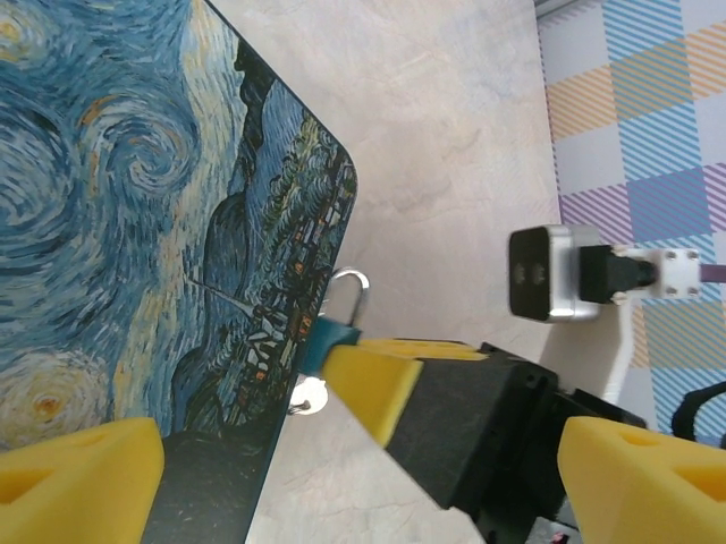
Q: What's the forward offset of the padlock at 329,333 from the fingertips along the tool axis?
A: roughly 83 mm
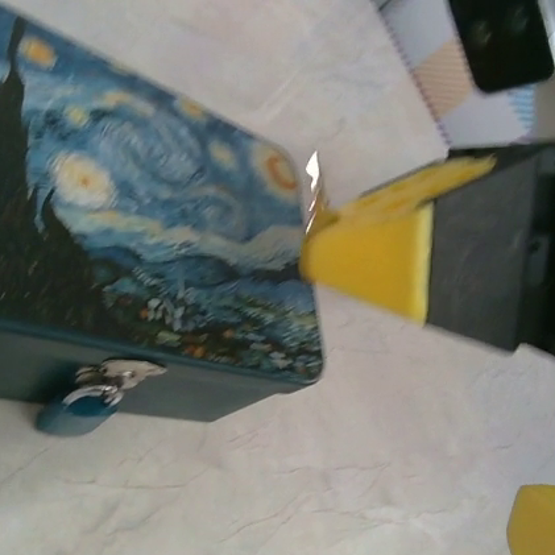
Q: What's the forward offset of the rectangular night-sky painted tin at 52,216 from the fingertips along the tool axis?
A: roughly 97 mm
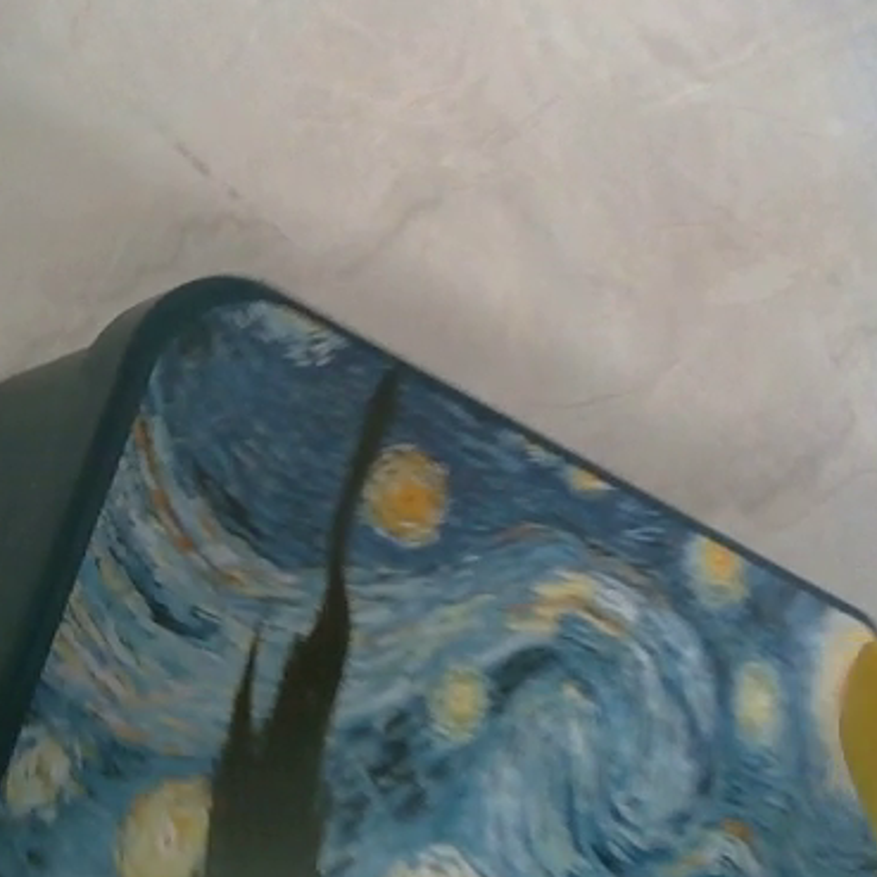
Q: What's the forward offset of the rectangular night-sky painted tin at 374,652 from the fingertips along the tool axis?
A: roughly 17 mm
